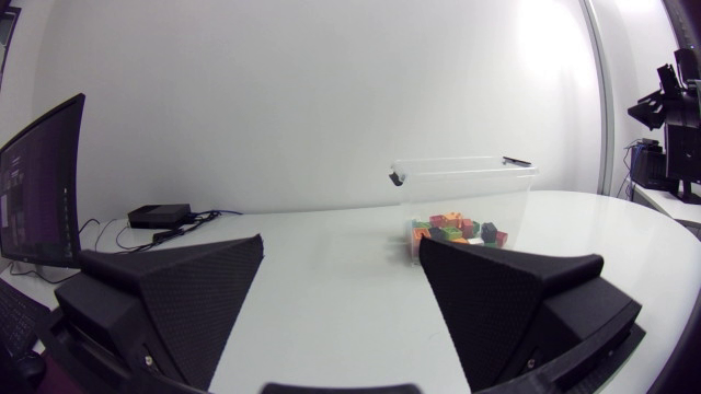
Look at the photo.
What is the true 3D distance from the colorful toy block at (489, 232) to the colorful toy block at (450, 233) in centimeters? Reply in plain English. That's roughly 8.4cm.
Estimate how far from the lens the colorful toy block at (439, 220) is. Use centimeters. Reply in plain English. Its depth is about 40.4cm.
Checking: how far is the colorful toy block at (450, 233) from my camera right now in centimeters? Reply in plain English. Somewhere near 41.0cm.
